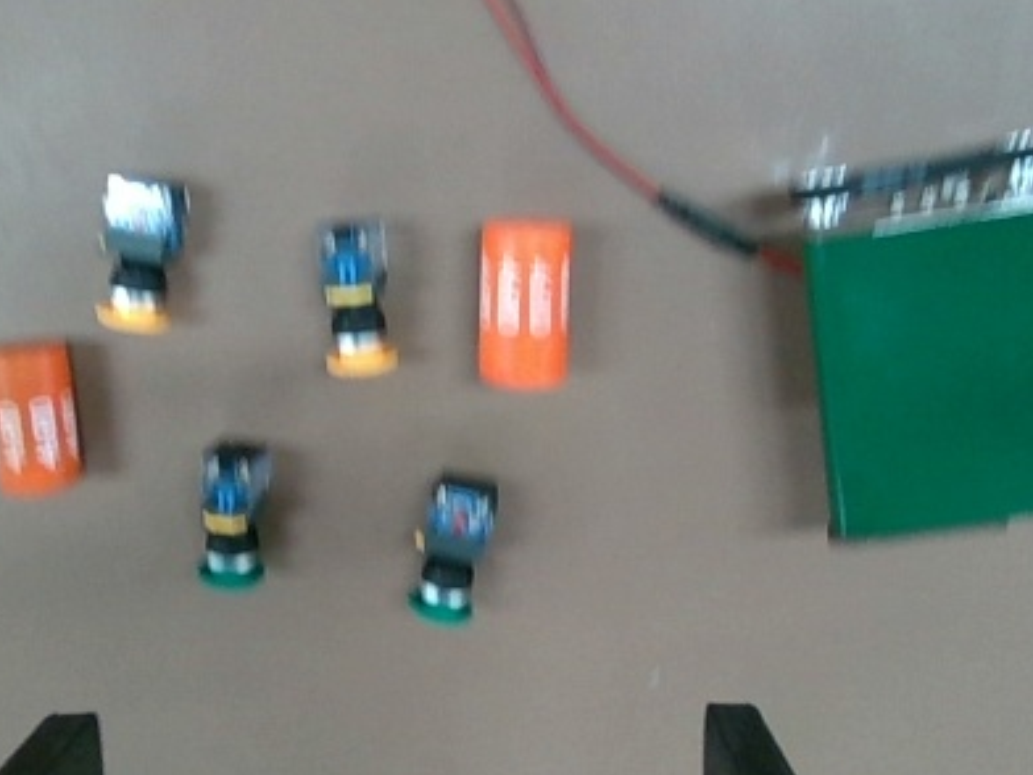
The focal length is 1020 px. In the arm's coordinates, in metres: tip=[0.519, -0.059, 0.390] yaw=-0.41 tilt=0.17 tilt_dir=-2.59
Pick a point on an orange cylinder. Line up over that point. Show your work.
Orange cylinder: at (523, 257)
Going straight down, the gripper lands at: (522, 309)
Error right in the picture ≈ 0.001 m
Error up in the picture ≈ 0.026 m
Picture right, in the arm's axes = (cos(yaw), sin(yaw)) = (cos(-0.41), sin(-0.41)) = (0.917, -0.399)
Picture up, in the arm's axes = (-sin(yaw), cos(yaw)) = (0.399, 0.917)
Move = error right · picture right + error up · picture up = 0.001 · (0.917, -0.399) + 0.026 · (0.399, 0.917) = (0.011, 0.023) m
New position = tip + move = (0.519, -0.059) + (0.011, 0.023) = (0.530, -0.036) m
Length of the move = √(0.011² + 0.023²) = 0.025 m
Lined up to begin with (within 0.02 m)? 0.025 ≥ 0.02, so no
